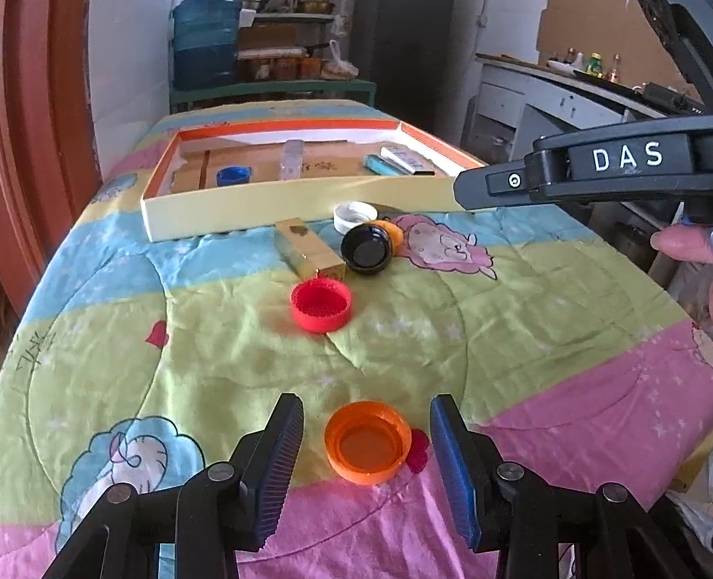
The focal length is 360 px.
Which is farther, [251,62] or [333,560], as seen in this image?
[251,62]

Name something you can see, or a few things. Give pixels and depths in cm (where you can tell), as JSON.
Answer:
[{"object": "orange cap", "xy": [368, 442], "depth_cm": 12.4}, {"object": "gold box", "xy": [308, 251], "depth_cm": 20.1}, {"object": "white cap", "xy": [356, 218]}, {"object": "black lid", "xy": [367, 252], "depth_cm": 21.5}, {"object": "blanket", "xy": [521, 331], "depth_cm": 18.4}, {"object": "red cap", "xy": [321, 306], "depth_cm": 18.5}]

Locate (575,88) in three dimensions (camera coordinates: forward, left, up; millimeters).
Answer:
(1038, -838, 801)

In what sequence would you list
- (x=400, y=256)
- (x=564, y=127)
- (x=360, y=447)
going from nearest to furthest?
(x=360, y=447), (x=400, y=256), (x=564, y=127)

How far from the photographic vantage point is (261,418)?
131mm

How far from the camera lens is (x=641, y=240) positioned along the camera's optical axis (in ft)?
3.453

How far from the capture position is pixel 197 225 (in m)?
0.231

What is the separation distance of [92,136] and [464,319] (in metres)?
0.431

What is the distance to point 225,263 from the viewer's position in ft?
0.692

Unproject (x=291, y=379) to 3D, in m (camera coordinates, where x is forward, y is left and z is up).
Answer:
(0.149, 0.028, -0.038)

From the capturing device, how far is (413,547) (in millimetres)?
94

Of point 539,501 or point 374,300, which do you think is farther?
point 374,300

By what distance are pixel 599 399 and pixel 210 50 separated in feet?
4.819

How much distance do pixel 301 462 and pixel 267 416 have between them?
0.080 ft

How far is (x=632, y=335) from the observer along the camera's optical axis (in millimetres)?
188

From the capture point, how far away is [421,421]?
0.137 metres

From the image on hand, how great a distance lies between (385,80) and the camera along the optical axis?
6.999 feet

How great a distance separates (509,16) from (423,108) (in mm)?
973
